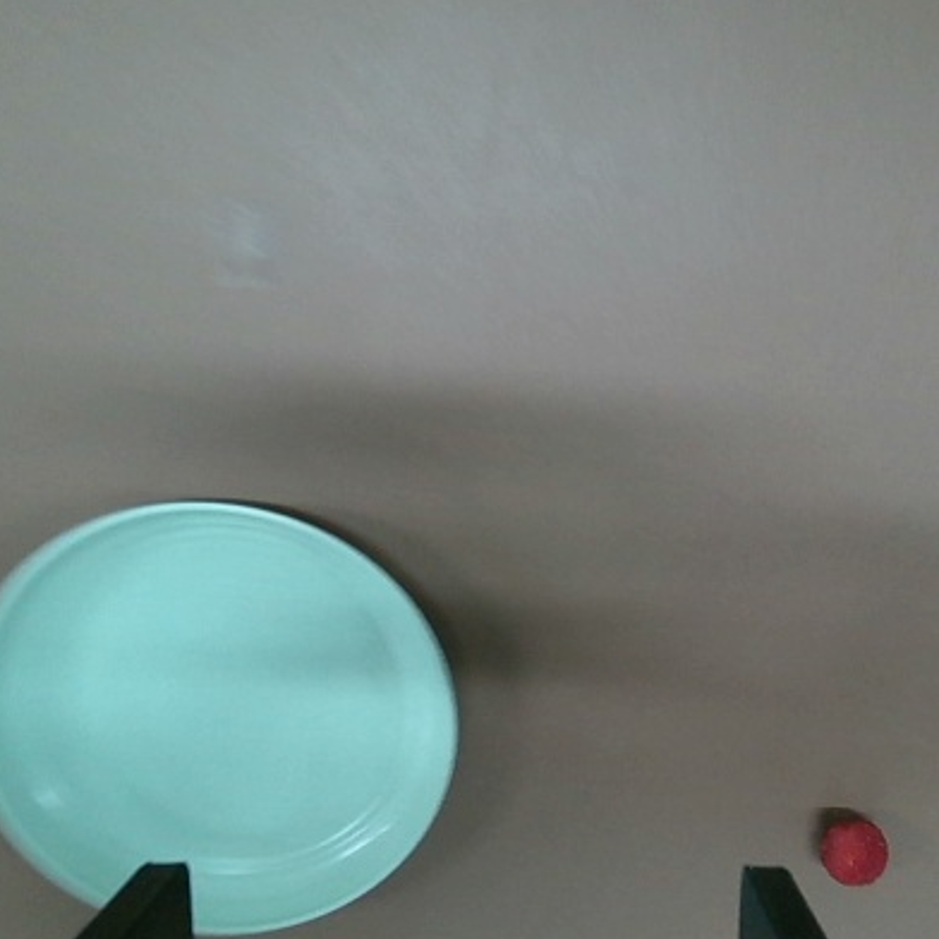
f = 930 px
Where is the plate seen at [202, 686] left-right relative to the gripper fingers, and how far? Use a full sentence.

The TCP must translate sideways to align with the plate seen at [202, 686], by 5.1 inches left.

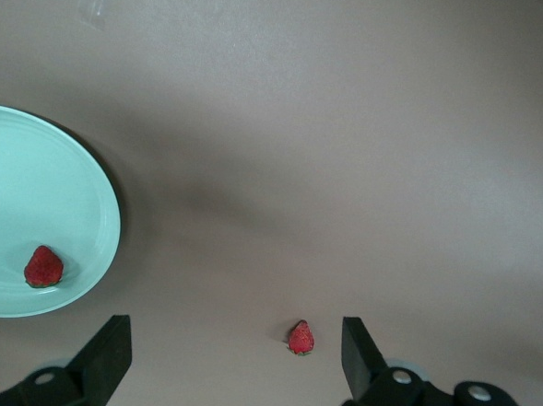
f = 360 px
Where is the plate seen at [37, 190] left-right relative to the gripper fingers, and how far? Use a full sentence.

The TCP must translate sideways to align with the plate seen at [37, 190], by 7.5 inches left.

